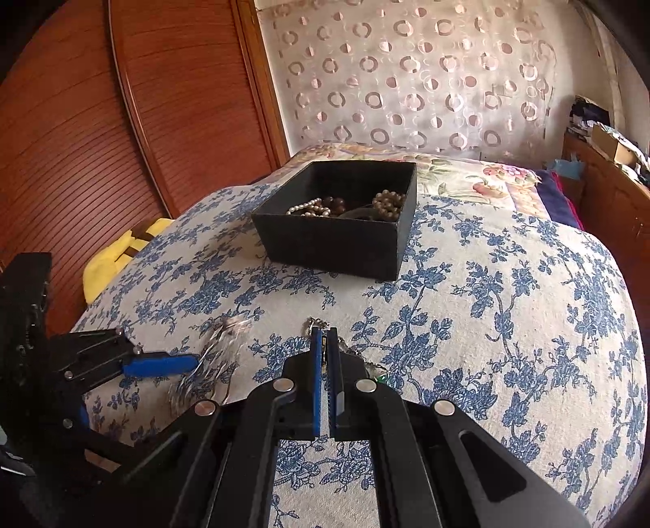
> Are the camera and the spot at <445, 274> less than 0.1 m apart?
No.
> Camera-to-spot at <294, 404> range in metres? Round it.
Its depth is about 0.07 m.
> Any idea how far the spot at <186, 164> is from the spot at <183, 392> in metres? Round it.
It comes to 0.99 m.
